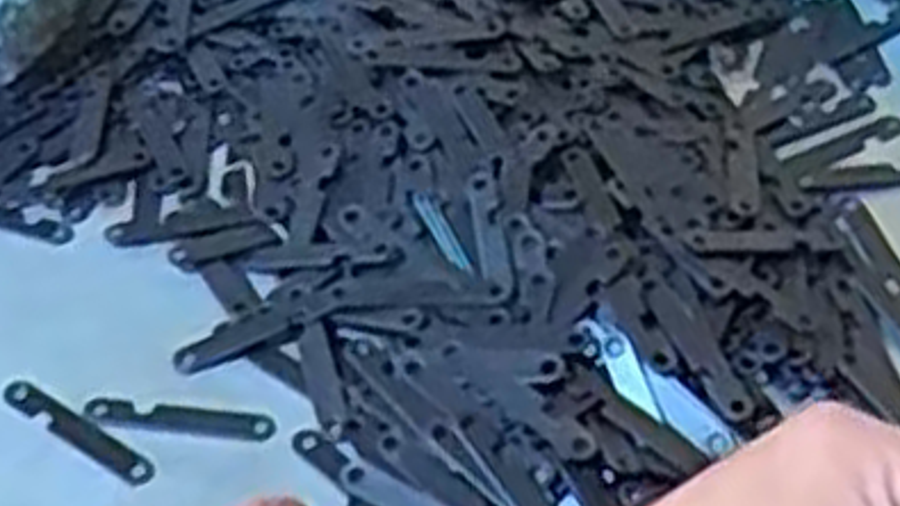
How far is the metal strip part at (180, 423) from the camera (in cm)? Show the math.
Endpoints: (83, 408), (275, 430)
Physical size ~ 5.3 cm
Size in the image = sqrt((275 - 83)**2 + (430 - 408)**2) = 193 px
Focal length ~ 1590 px
Distance = focal length * physical size / size in the image = 1590 * 5.3 / 193 = 43.7 cm
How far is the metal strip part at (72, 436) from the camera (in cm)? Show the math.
Endpoints: (7, 384), (150, 479)
Physical size ~ 4.6 cm
Size in the image = sqrt((150 - 7)**2 + (479 - 384)**2) = 172 px
Distance = focal length * physical size / size in the image = 1590 * 4.6 / 172 = 42.5 cm
